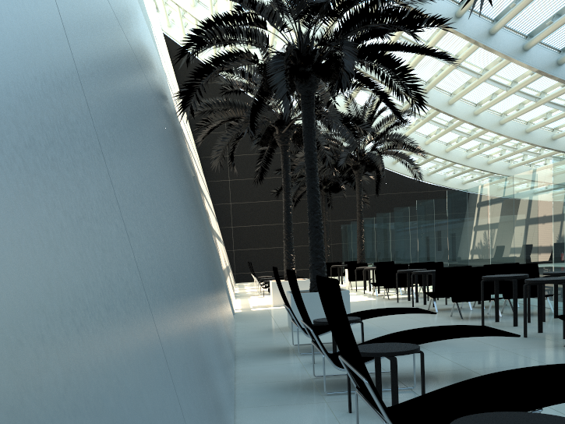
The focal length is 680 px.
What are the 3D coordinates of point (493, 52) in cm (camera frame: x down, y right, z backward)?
(-397, 539, -1880)

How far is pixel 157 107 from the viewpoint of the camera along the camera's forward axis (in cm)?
800

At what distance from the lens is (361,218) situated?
25.5 m

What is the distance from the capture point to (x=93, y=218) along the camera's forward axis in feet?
6.61

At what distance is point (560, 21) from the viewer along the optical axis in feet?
54.7

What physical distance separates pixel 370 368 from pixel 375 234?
21.6 m

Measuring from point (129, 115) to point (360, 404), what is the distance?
3028 millimetres

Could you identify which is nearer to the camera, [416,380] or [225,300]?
[416,380]

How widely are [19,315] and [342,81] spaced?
9.67 metres

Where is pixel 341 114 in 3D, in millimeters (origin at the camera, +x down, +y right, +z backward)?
(-2471, 1520, -18524)

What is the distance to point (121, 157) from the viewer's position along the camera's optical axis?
10.3 feet

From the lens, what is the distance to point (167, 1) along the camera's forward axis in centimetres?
3423

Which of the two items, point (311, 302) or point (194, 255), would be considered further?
point (311, 302)

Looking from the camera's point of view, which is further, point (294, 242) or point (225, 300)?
point (294, 242)

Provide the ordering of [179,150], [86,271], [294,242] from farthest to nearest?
1. [294,242]
2. [179,150]
3. [86,271]

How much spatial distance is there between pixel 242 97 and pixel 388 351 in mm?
32772

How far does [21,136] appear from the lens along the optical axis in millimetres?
1492

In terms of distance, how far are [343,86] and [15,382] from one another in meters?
9.80

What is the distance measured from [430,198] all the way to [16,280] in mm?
37239

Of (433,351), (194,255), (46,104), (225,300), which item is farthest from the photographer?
(225,300)

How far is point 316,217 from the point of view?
1207 centimetres

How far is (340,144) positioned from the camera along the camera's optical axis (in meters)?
25.3

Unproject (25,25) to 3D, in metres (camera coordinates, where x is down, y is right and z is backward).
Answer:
(-0.50, -0.69, -1.92)
